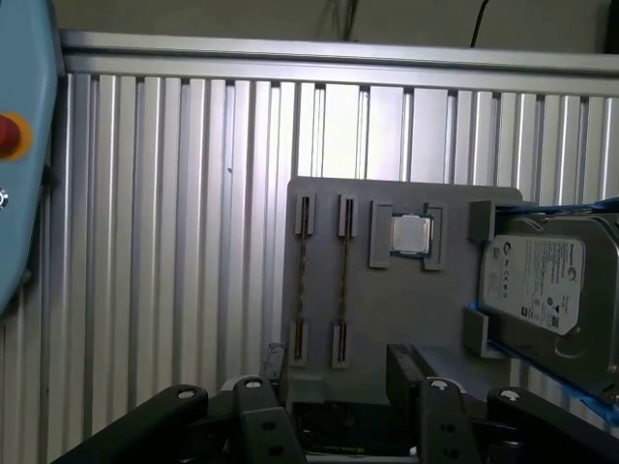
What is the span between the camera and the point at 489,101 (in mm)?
336

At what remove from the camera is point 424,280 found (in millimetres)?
334

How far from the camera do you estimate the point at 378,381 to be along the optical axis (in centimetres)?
33.6

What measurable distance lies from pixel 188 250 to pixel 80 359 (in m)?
0.138

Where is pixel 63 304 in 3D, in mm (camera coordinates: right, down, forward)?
(-221, 62, 338)

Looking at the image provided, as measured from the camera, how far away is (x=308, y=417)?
0.957 feet

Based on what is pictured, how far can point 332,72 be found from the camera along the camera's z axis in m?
0.335

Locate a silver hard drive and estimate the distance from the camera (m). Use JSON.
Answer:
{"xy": [551, 284], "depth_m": 0.238}

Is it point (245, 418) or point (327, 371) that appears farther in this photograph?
point (327, 371)

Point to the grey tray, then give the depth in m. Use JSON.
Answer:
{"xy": [387, 320], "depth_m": 0.334}

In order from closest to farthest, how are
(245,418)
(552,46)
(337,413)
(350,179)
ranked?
1. (245,418)
2. (337,413)
3. (350,179)
4. (552,46)

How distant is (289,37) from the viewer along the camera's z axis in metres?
0.351

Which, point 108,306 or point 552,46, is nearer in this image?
point 108,306

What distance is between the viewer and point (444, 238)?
32.3 centimetres

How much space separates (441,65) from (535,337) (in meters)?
0.237

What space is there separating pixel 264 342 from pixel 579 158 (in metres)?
0.328

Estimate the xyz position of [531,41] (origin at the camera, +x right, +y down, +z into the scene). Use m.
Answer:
(0.222, -0.195, 0.379)

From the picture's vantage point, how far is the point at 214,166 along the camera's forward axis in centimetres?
33.6

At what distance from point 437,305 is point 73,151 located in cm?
35.0

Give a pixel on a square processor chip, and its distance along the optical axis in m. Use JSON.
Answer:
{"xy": [411, 235], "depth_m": 0.324}

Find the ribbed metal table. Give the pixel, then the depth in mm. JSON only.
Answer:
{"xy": [175, 243], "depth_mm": 337}
